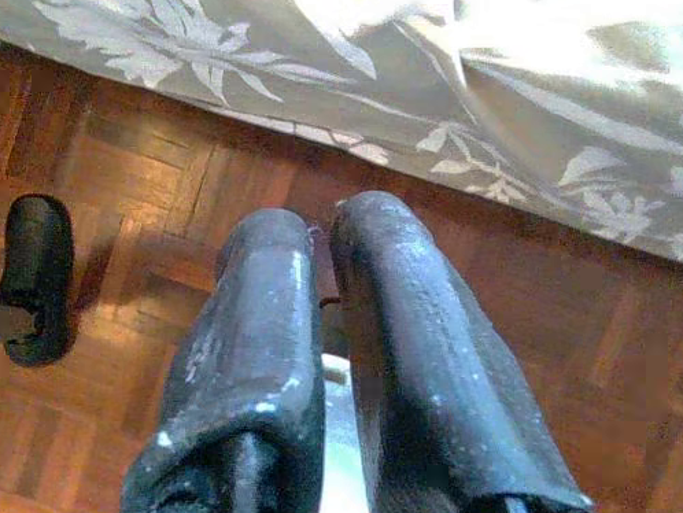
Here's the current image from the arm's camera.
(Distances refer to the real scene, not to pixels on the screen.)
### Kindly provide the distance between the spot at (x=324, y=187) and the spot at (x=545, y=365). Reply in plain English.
Somewhere around 362 millimeters.

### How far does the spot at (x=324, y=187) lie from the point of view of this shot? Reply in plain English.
Its depth is about 655 millimeters.

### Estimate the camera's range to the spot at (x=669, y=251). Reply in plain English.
Around 620 millimeters.

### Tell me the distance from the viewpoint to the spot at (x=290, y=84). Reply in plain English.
The spot at (x=290, y=84) sits about 390 millimeters away.

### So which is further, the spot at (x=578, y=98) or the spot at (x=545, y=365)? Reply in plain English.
The spot at (x=545, y=365) lies farther out.

